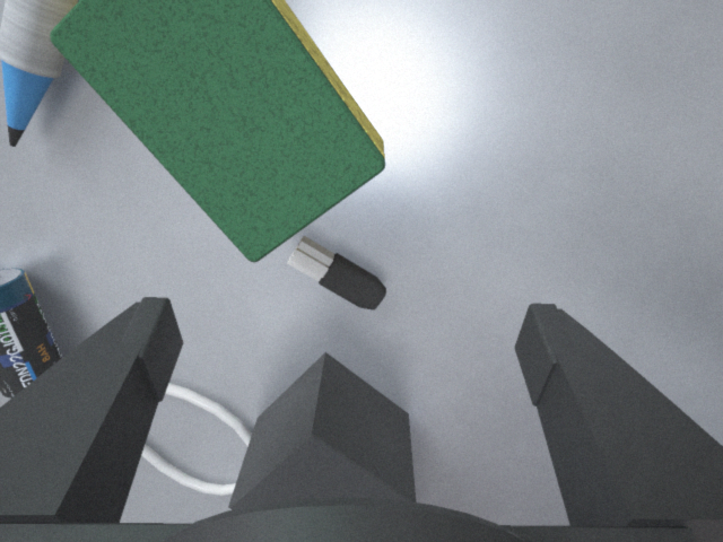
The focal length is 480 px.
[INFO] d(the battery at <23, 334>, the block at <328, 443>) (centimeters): 13
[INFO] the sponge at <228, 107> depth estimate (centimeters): 14
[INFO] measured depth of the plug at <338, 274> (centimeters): 19
